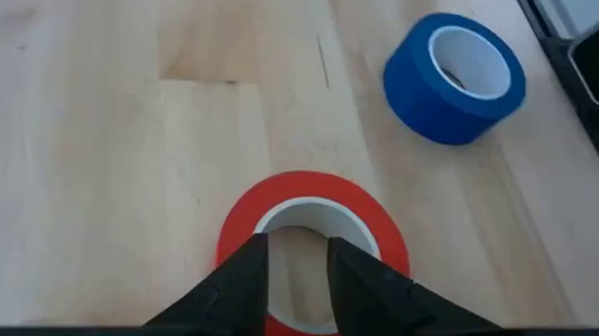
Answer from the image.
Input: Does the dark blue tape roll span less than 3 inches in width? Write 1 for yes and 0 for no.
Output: 1
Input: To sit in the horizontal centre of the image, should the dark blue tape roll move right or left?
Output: Left.
